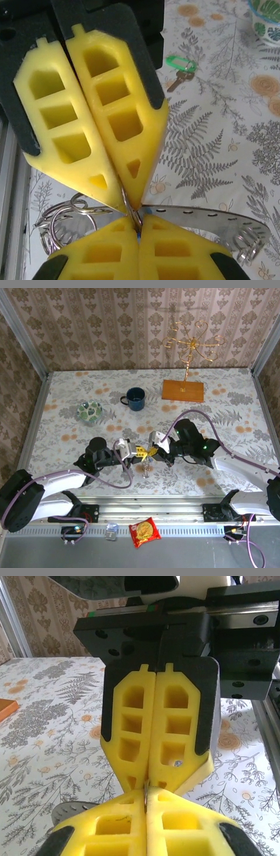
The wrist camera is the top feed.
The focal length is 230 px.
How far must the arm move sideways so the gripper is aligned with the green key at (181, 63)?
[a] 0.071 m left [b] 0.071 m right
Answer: b
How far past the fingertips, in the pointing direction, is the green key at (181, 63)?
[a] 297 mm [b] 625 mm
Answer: a
